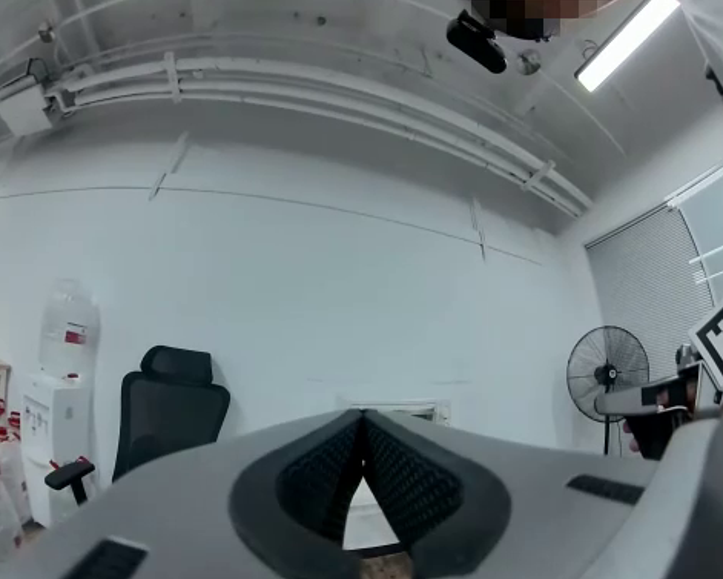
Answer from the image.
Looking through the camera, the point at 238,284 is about 1.1m away.
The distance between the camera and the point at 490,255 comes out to 1.7m.
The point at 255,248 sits 1.2m from the camera.
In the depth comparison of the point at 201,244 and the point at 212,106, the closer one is the point at 201,244.
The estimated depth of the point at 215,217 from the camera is 1.2m.
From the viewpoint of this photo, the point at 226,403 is 0.9m away.
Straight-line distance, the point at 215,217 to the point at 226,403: 1.0m.
